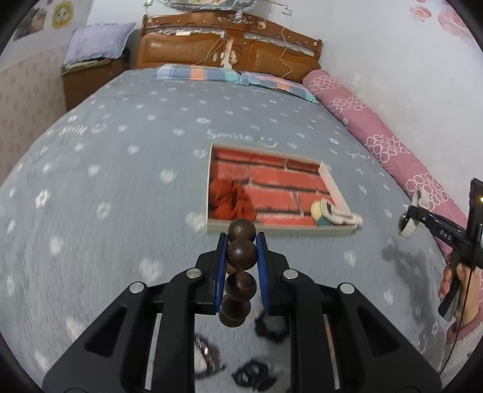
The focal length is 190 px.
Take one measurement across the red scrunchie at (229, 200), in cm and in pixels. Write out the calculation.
Physical size: about 8.0 cm
Edge pixels: (209, 198), (250, 200)
Size in pixels = sqrt((250 - 209)^2 + (200 - 198)^2) = 41 px
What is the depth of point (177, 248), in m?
0.283
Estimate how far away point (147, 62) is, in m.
1.193
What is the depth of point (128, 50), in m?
1.105
